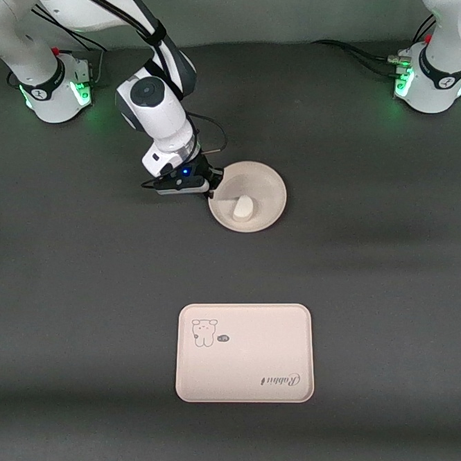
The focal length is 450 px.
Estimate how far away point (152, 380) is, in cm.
101.4
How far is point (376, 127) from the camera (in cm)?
121.9
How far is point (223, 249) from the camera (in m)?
1.12
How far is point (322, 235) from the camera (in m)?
1.12
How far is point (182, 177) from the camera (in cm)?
96.3
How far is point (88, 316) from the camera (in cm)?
107.1
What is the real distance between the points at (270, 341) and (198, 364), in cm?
17.1
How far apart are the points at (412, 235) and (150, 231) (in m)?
0.65
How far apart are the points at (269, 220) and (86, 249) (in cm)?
46.4
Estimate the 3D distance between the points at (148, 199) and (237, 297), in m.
0.35
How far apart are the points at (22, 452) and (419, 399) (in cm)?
86.0
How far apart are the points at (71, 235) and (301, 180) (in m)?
0.60
